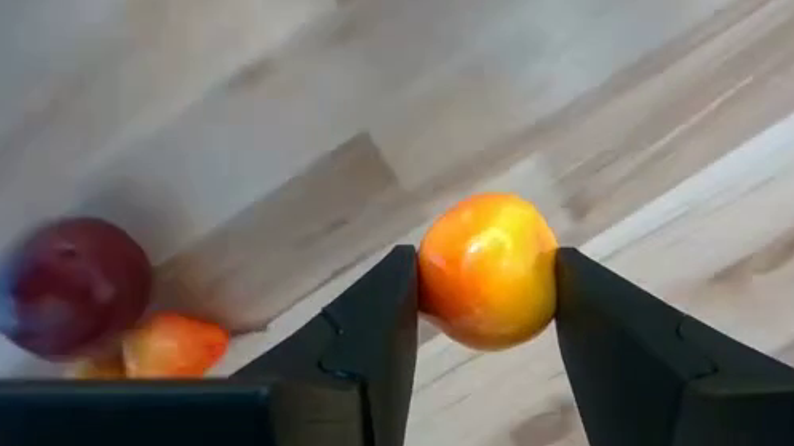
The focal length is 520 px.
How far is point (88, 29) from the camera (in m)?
0.188
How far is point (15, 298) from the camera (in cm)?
16.4
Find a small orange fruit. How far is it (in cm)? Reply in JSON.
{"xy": [484, 274], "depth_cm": 9.3}
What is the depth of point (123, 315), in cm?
18.3
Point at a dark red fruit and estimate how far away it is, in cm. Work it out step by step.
Position in the image: (69, 286)
Edge pixels: (24, 240), (116, 340)
Size in the image = sqrt((116 - 24)^2 + (340 - 240)^2) = 136 px
Physical size ≈ 4.5 cm
Depth = focal length * physical size / size in the image = 520 * 4.5 / 136 = 17.2 cm
